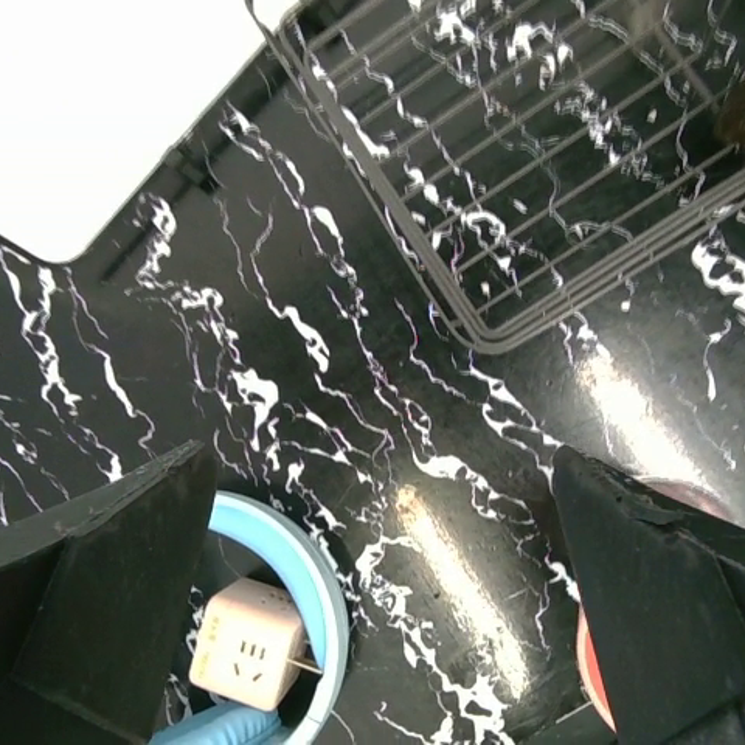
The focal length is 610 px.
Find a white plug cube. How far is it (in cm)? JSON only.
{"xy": [252, 632], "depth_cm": 36.2}
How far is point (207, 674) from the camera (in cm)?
36.4
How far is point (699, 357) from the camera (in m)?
0.380
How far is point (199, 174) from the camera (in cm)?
43.8
